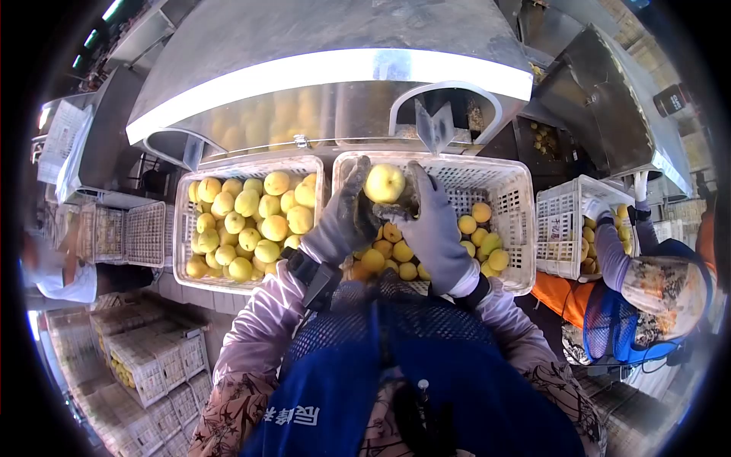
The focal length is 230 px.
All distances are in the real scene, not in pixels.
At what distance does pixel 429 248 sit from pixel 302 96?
60.3 centimetres

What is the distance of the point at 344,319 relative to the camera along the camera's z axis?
0.278 m

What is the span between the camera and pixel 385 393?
165 millimetres

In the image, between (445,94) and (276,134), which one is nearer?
(445,94)

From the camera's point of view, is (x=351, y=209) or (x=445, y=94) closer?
(x=351, y=209)

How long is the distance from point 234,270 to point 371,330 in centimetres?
50.8

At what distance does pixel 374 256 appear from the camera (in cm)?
68.2

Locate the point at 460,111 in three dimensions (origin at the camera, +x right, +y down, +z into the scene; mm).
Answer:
(205, -298, 483)

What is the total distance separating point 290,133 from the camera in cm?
59.5

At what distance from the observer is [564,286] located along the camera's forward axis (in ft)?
1.892

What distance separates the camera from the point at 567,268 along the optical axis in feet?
1.906

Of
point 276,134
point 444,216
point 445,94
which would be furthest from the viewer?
point 276,134

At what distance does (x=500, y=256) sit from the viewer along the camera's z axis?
641 mm

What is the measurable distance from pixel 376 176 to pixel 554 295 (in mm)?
704

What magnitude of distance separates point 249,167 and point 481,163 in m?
0.624

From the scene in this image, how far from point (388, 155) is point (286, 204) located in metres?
0.309

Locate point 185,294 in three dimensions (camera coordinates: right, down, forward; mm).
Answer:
(-1472, 458, 1317)

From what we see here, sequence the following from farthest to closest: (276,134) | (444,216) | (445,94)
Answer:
(276,134), (445,94), (444,216)

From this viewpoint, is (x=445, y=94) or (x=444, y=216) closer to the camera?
(x=444, y=216)

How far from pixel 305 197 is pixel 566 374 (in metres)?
0.642

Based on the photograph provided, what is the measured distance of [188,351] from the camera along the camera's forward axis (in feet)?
3.745

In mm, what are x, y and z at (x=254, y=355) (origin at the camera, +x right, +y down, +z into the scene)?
(-162, 160, 250)

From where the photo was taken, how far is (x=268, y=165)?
566mm
